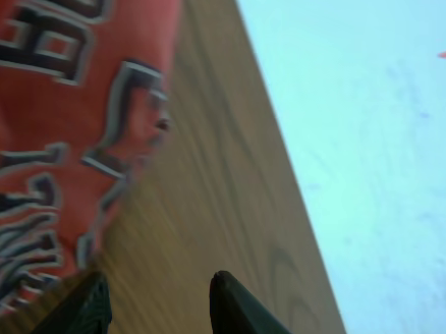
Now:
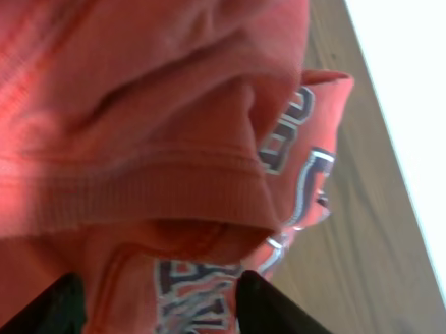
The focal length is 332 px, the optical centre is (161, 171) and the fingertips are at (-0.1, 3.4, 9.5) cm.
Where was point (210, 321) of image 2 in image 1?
[41, 259]
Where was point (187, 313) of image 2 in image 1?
[1, 252]
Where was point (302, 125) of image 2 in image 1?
[98, 27]
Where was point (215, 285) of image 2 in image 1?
[32, 219]
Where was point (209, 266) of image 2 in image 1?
[12, 196]
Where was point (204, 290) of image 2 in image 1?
[14, 225]
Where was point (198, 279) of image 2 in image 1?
[0, 212]
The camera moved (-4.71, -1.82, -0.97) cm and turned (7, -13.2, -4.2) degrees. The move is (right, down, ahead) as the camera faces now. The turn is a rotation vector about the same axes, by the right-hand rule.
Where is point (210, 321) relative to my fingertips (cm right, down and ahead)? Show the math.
Match in image 1: (41, 259)
Lens distortion: small
Corrected for the turn = (41, 259) rotated by (-7, 13.2, 4.2) degrees = (112, 292)
Disparity in x = 112 - 210 = -98 px
Pixels from centre = 112 - 161 = -49 px
Depth = (focal length * move right - pixels from centre * move ahead) / disparity = (332 * (-4.71) - (-49) * (-0.97)) / (-98) = (-1563.72 - 47.53) / (-98) = -1611.25 / (-98) = 16.4 cm
Right of the camera = (x - centre x) * depth / focal length = (210 - 161) * 16.4 / 332 = 2.4 cm
Down from the camera = (y - centre y) * depth / focal length = (321 - 171) * 16.4 / 332 = 7.4 cm
Offset = (right, down, depth) - fingertips = (2.4, 7.4, 16.4) - (-0.1, 3.4, 9.5) = (2.5, 4.0, 6.9) cm
Is that point where the fingertips would close? no
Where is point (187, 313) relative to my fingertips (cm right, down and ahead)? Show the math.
Match in image 1: (1, 252)
Lens distortion: small
Corrected for the turn = (1, 252) rotated by (-7, 13.2, 4.2) degrees = (77, 279)
Disparity in x = 77 - 187 = -110 px
Pixels from centre = 77 - 161 = -84 px
Depth = (focal length * move right - pixels from centre * move ahead) / disparity = (332 * (-4.71) - (-84) * (-0.97)) / (-110) = (-1563.72 - 81.48) / (-110) = -1645.2 / (-110) = 15.0 cm
Right of the camera = (x - centre x) * depth / focal length = (187 - 161) * 15.0 / 332 = 1.2 cm
Down from the camera = (y - centre y) * depth / focal length = (313 - 171) * 15.0 / 332 = 6.4 cm
Offset = (right, down, depth) - fingertips = (1.2, 6.4, 15.0) - (-0.1, 3.4, 9.5) = (1.3, 3.0, 5.5) cm
Is that point where the fingertips would close? no
